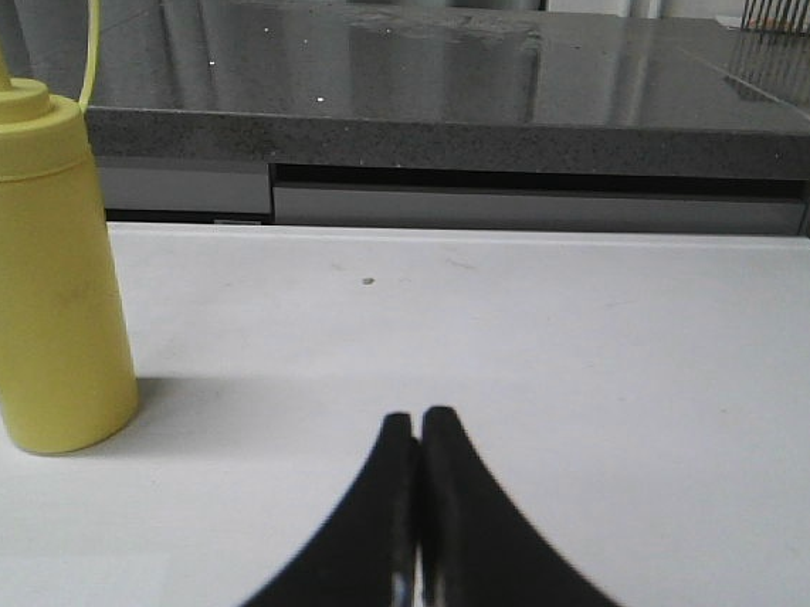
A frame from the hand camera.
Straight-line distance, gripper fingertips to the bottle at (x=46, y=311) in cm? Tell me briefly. Roughly 25 cm.
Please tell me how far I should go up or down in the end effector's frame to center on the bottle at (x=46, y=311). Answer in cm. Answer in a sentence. The gripper should go 5 cm down.
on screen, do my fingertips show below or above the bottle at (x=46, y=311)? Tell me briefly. In the picture, the fingertips are below the bottle at (x=46, y=311).
